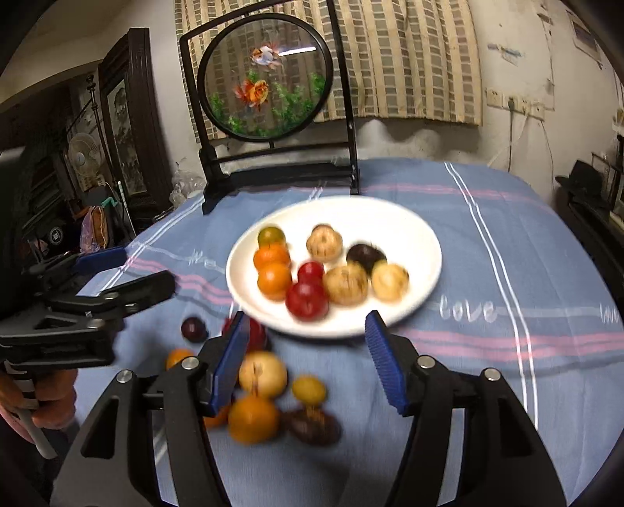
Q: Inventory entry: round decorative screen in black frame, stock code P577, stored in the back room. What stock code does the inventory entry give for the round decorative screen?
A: The stock code given is P577.
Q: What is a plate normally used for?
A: A plate is normally used for holding or serving food.
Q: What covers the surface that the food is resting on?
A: It is covered by a blue tablecloth with pink and white stripes.
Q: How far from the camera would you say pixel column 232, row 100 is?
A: Approximately 41.9 cm.
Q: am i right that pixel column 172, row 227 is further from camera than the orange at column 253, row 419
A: Yes.
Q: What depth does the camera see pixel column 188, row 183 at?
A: It's roughly 137.8 cm from the lens.
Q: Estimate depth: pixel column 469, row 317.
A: Pixel column 469, row 317 sits about 19.4 cm away.
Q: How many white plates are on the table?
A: Just one
